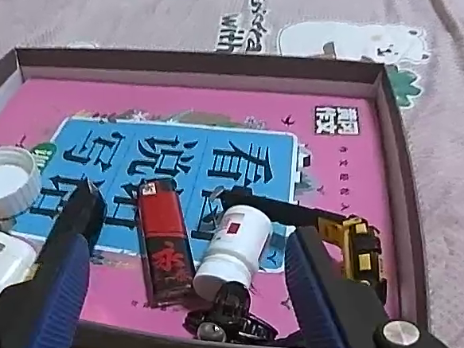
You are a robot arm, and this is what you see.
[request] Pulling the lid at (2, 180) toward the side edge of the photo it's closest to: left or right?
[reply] left
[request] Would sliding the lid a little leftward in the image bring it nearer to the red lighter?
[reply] no
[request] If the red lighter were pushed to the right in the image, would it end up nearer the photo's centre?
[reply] yes
